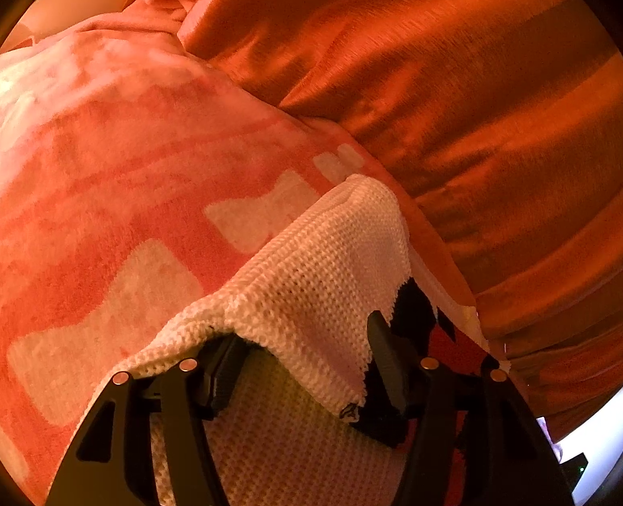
**How far into the scene is the small sweater at (x=309, y=279), counting from the camera in inches? No need to be exact. Digits only.**
5

**depth of the spot at pixel (x=356, y=378)
I need it in inches. No need to be exact. Digits only.**
5

**what's the real distance the small sweater at (x=309, y=279) to the spot at pixel (x=251, y=372)
I need it in inches. No need to be exact. Digits only.**
2

**What's the as-the-crow-flies distance from the orange cushion at (x=490, y=131) to the pink patterned blanket at (x=107, y=191) in inches? No need to be exact. Digits only.**
14

**Looking at this photo, would you say the orange cushion at (x=490, y=131) is nearer to the camera than the pink patterned blanket at (x=107, y=191)? (Y/N)**
N.

**Find the distance between the spot at pixel (x=251, y=372) and the camera. I need it in inches. No need to be exact. Digits only.**
4

**Quick one: depth of the spot at pixel (x=274, y=52) in inches? No need to be exact. Digits only.**
8

